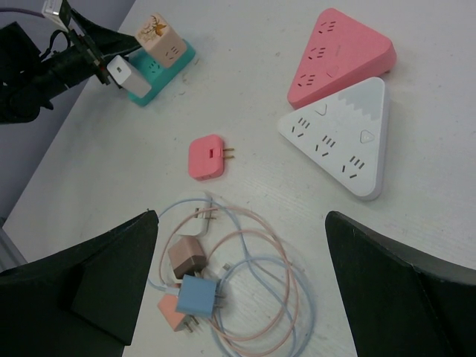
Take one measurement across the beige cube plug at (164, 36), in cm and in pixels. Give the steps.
Actual size ≈ 5.7 cm
Edge pixels: (148, 53), (173, 28)
Apparent size = √((173 - 148)² + (53 - 28)²) = 35 px
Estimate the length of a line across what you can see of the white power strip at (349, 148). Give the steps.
Actual size ≈ 12.9 cm
Edge pixels: (327, 97), (372, 199)
Apparent size = √((372 - 327)² + (199 - 97)²) = 111 px
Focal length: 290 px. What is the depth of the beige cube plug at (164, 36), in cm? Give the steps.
Depth = focal length · actual size / apparent size = 290 · 5.7 / 35 = 47.2 cm
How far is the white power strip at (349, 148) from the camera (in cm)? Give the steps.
Depth = focal length · actual size / apparent size = 290 · 12.9 / 111 = 33.7 cm
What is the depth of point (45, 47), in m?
0.632
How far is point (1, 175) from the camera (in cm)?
65.0
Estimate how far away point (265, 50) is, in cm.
47.0
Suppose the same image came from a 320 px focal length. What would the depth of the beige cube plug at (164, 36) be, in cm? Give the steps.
Depth = focal length · actual size / apparent size = 320 · 5.7 / 35 = 52.1 cm
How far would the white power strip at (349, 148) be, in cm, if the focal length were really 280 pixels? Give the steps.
Depth = focal length · actual size / apparent size = 280 · 12.9 / 111 = 32.5 cm
